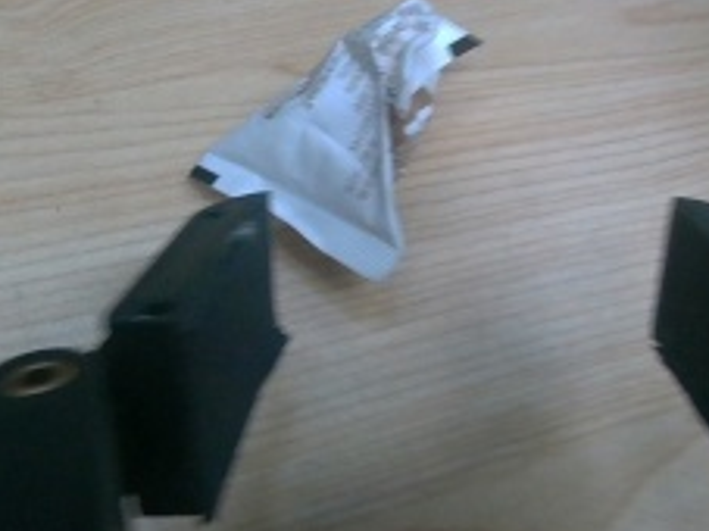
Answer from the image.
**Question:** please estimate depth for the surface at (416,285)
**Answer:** Close to 0.130m.

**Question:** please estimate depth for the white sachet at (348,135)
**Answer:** Close to 0.120m.

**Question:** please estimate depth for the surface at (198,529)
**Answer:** Close to 0.109m.

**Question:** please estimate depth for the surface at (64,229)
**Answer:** Close to 0.133m.

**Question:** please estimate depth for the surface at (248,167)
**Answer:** Close to 0.130m.

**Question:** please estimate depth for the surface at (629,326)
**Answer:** Close to 0.127m.

